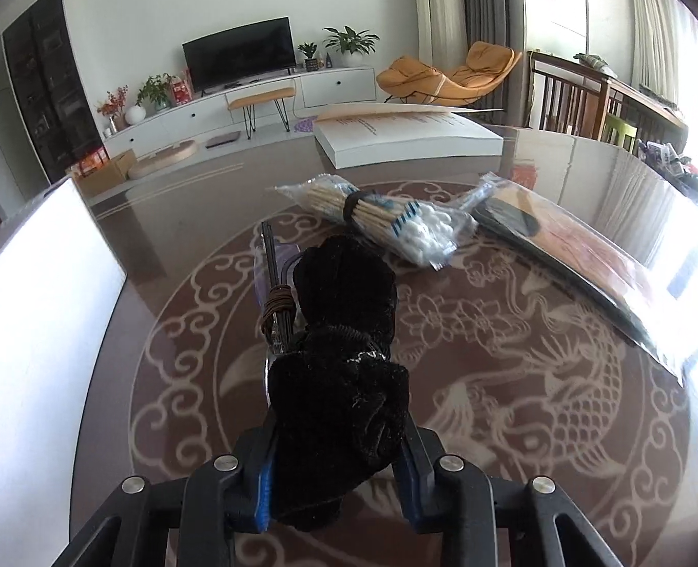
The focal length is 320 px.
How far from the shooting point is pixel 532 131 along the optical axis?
43.8cm

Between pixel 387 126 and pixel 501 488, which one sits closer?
pixel 501 488

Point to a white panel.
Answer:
(8,327)

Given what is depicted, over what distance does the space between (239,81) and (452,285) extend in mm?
2979

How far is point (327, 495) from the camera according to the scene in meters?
0.08

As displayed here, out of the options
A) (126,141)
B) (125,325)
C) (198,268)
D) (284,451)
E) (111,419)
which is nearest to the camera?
(284,451)

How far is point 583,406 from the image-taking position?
0.12m

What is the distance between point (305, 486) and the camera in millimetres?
78

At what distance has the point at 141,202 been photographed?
1.095ft

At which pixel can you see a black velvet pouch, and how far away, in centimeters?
(343, 378), 9.0 centimeters

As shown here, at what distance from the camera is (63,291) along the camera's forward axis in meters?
0.14

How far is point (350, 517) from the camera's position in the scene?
0.10 m

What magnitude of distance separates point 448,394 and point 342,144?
0.27 m

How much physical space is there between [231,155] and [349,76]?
2521mm

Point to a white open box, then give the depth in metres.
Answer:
(409, 134), 0.319 metres

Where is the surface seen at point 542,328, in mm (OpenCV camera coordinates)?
(111, 22, 155)

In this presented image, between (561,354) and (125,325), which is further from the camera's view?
(125,325)

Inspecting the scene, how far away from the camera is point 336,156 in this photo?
0.30 meters

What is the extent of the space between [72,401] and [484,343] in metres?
0.24

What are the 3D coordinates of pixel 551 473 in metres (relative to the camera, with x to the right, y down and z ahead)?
(0.091, 0.079, 0.098)

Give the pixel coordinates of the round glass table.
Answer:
(522,378)

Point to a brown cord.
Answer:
(277, 301)
